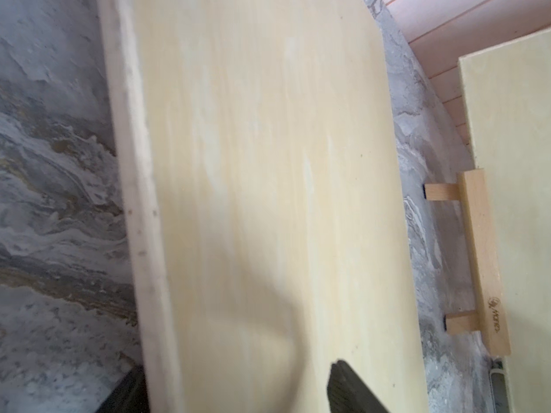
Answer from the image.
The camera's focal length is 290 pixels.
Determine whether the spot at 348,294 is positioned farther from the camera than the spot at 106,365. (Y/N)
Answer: Y
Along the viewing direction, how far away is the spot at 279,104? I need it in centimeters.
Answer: 12.0
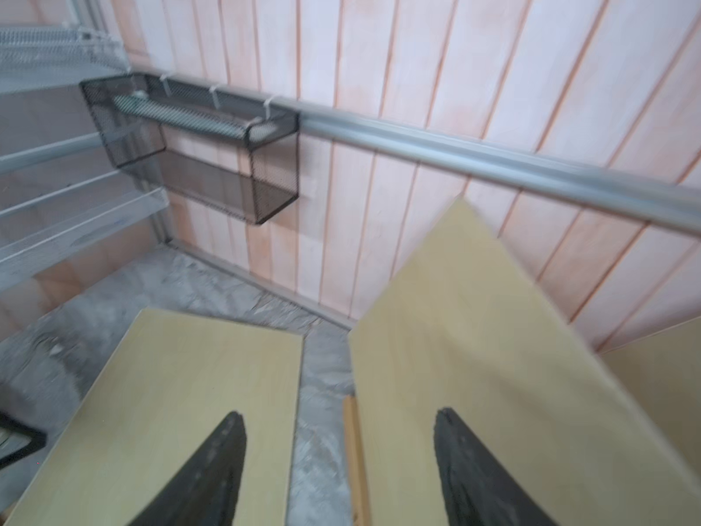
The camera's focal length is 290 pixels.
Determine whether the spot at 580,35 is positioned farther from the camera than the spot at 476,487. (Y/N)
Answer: Y
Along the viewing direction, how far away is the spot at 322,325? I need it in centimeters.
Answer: 63.4
